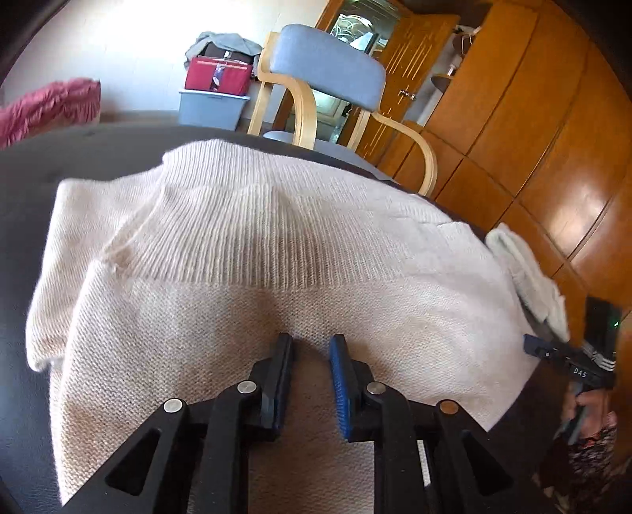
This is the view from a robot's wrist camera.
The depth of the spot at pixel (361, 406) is 7 centimeters.
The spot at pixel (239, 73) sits 125 centimeters from the camera.
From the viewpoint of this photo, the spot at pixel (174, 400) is 6 centimeters away.
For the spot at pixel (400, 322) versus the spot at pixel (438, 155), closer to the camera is the spot at pixel (400, 322).
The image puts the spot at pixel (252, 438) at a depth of 6 centimeters.
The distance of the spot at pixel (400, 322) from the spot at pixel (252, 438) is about 11 centimeters.
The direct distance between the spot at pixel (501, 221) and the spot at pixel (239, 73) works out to 190 centimeters.
